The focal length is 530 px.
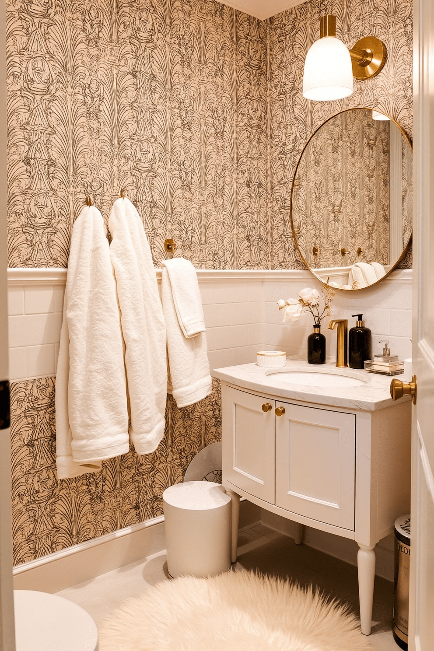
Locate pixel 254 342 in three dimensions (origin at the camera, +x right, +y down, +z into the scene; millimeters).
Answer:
(192, 88, 2676)

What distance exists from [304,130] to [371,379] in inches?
47.9

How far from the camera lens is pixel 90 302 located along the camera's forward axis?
6.18 feet

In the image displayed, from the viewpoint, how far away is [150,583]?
2.04 meters

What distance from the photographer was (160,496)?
231 cm

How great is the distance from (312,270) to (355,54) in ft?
2.92

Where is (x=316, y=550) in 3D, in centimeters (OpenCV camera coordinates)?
(44, 99, 231)

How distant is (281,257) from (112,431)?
1224 millimetres

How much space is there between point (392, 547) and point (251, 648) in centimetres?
73

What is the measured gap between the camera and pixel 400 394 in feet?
3.73

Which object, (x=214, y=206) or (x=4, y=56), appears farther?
(x=214, y=206)

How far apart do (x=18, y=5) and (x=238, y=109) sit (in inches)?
41.7

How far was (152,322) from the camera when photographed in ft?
6.74

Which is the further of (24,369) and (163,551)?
(163,551)

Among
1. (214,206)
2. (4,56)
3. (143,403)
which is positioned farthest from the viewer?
(214,206)

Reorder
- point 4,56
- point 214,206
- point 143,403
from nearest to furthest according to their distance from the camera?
point 4,56 → point 143,403 → point 214,206

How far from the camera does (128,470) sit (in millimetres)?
2182

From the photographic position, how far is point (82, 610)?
4.05 ft

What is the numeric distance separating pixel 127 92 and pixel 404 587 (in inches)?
80.7

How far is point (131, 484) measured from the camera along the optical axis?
2.20 m

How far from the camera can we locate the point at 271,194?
8.70ft

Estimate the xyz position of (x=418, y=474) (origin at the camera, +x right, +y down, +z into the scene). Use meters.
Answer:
(0.39, 0.29, 1.02)
